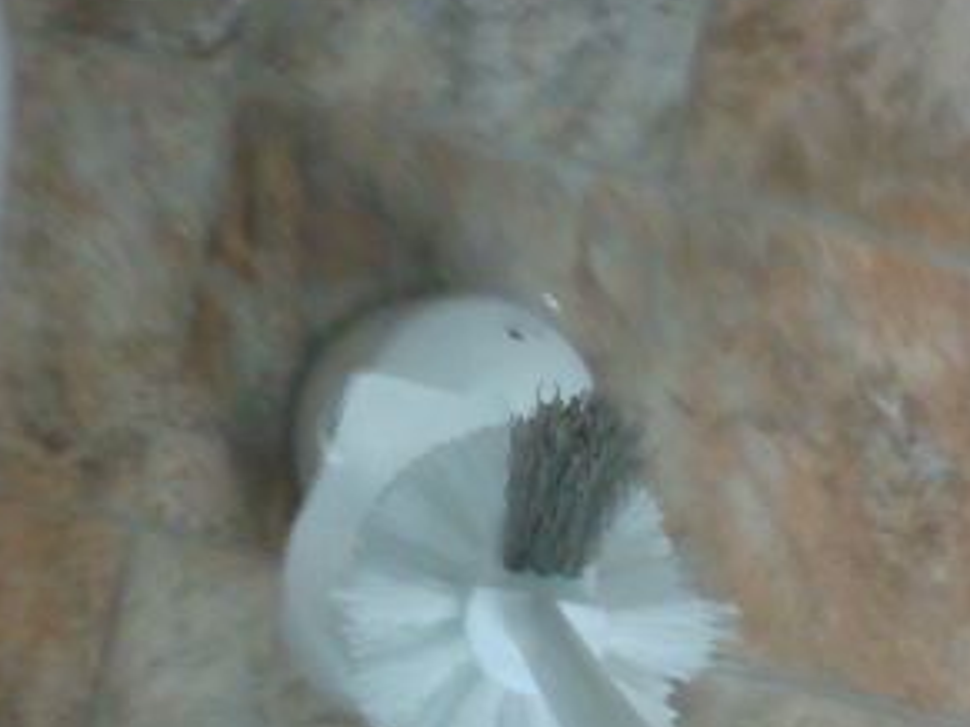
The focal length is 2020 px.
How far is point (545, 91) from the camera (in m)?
0.899
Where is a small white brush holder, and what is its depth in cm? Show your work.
Pixel: (435, 371)
Opposite edges: (283, 592), (506, 305)
Span in pixels = sqrt((506 - 283)**2 + (592 - 305)**2) = 363 px
Physical span ~ 13.2 cm
Depth = focal length * physical span / span in pixels = 2020 * 13.2 / 363 = 73.5 cm
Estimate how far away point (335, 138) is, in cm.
89.6
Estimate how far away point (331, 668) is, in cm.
71.5
